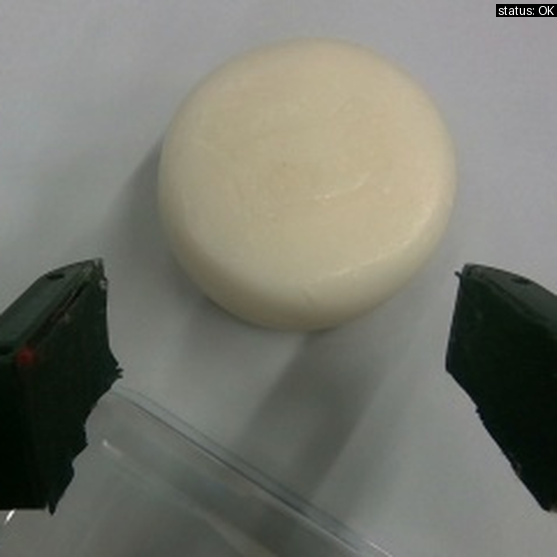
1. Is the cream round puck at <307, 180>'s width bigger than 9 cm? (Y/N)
N
